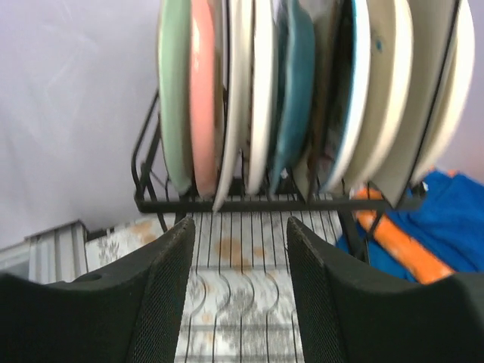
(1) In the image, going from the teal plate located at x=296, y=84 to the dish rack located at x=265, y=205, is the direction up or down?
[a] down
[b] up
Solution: a
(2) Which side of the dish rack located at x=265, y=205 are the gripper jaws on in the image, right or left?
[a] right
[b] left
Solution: b
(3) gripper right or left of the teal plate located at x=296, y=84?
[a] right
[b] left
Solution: b
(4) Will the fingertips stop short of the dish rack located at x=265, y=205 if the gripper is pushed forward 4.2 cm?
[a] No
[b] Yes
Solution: b
